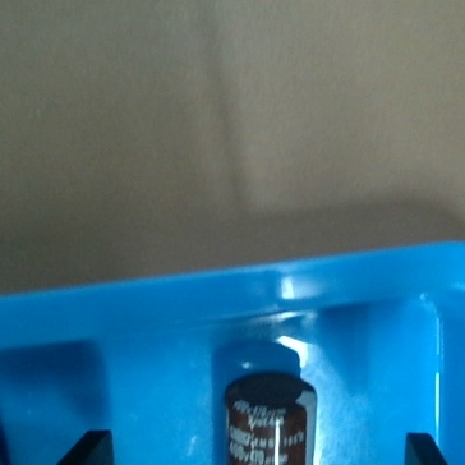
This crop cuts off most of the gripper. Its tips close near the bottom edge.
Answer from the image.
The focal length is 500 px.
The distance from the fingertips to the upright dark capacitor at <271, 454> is 21 mm.
